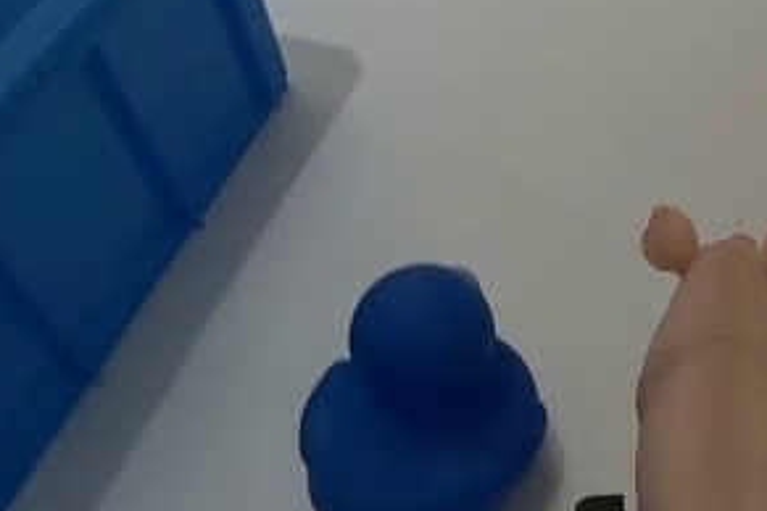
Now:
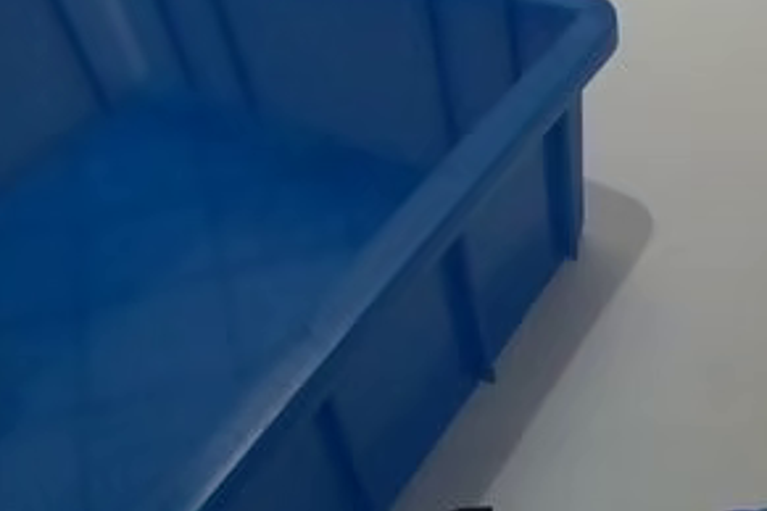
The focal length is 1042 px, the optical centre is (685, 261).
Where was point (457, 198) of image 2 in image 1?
[81, 11]
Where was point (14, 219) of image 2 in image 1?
out of view
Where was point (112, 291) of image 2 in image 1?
out of view
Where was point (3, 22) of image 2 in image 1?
out of view
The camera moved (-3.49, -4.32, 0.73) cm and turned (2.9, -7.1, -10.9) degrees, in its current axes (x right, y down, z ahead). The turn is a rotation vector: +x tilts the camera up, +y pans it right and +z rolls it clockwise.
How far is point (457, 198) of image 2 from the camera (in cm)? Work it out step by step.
Same point in image 1: (81, 11)
Lens distortion: small
With the camera's turn undone = (81, 11) rotated by (-2.9, 7.1, 10.9) degrees = (296, -11)
Disparity in y = -11 - 198 = -209 px
Pixels from centre = -11 - 261 = -272 px
Depth = (focal length · move down - pixels from centre · move ahead) / disparity = (1042 · (-4.32) - (-272) · 0.73) / (-209) = (-4501.44 - (-198.56)) / (-209) = -4302.88 / (-209) = 20.6 cm
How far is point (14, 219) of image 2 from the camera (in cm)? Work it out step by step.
Same point in image 1: out of view, so can't triangulate
Depth ≈ 28.4 cm
